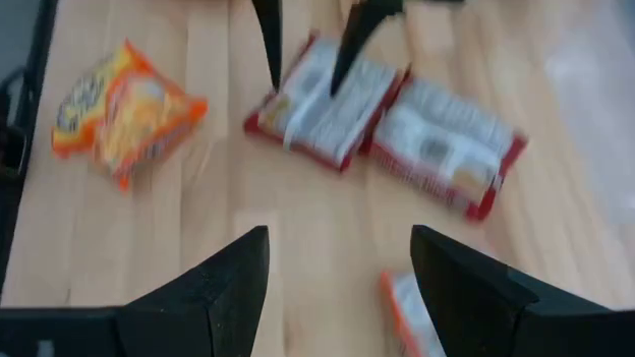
Tell me the distance from the viewpoint to the point at (x=261, y=220). about 31.7 centimeters
how far away is the orange packet at (x=123, y=113) from the camera in this shot about 29.9 centimeters
How much larger is the depth of the point at (x=557, y=56) than that of the point at (x=81, y=90)? about 10.8 centimeters
Is the point at (x=418, y=253) more remote from the camera than the point at (x=593, y=94)? Write 1 for yes and 0 for no. 0
Estimate the camera's range to the point at (x=361, y=259). about 31.3 centimeters
how far away is the point at (x=589, y=222) from the camera in this shot about 34.5 centimeters
